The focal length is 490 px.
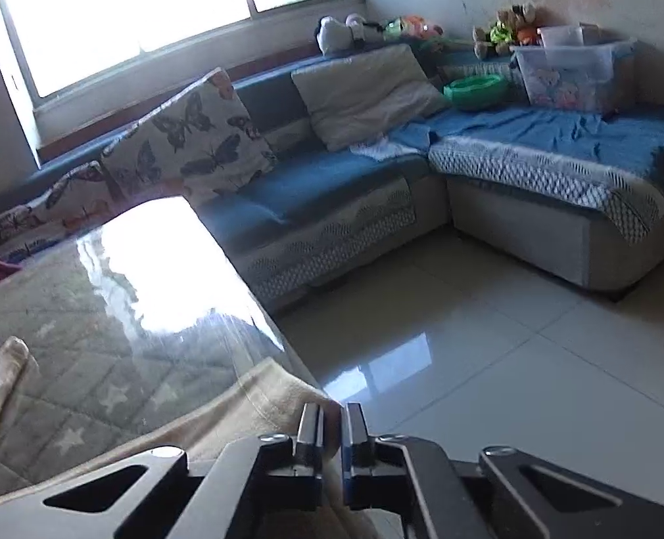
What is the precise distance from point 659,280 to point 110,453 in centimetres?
149.4

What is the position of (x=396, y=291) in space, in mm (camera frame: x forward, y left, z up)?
(1574, -209, -69)

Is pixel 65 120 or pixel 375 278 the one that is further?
pixel 65 120

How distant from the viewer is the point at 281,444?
10.1 cm

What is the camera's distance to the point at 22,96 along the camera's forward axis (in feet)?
6.470

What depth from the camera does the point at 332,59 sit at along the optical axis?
2120 mm

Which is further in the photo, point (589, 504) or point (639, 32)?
point (639, 32)

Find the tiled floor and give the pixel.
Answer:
[560, 369]

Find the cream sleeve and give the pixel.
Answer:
(225,421)

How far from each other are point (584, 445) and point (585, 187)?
2.068ft

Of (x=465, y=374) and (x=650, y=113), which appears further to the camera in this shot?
(x=650, y=113)

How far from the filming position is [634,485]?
0.757 m

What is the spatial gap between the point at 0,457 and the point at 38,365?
0.358 feet

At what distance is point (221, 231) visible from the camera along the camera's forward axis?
150.9 centimetres

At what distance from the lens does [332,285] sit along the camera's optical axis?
170.1 centimetres

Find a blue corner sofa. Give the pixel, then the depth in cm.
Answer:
(343,192), 157.1 cm

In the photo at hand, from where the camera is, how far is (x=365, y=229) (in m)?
1.619

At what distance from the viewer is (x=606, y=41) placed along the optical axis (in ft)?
4.968

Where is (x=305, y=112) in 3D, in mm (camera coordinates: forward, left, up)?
(2117, 118, 703)

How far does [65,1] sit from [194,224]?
8.603 feet
